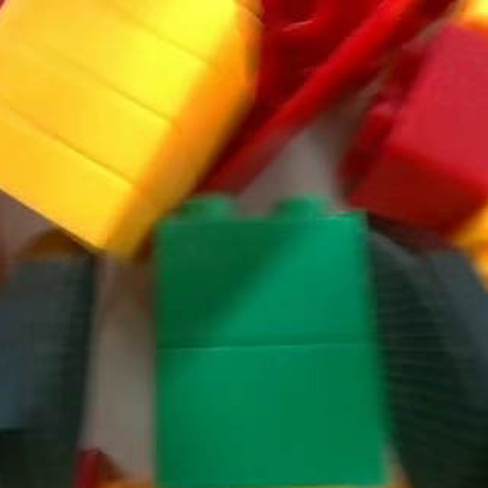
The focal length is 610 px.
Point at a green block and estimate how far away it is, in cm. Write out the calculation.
Pixel: (267, 353)
Opposite edges: (155, 347), (376, 343)
Size in pixels = sqrt((376 - 155)^2 + (347 - 343)^2) = 221 px
Actual size ≈ 3.0 cm
Distance from the camera = focal length * actual size / size in pixels = 610 * 3.0 / 221 = 8.3 cm
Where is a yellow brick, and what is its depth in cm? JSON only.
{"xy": [100, 98], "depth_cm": 8.2}
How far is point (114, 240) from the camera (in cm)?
8.0
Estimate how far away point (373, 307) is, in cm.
8.4
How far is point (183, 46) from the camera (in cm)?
8.4
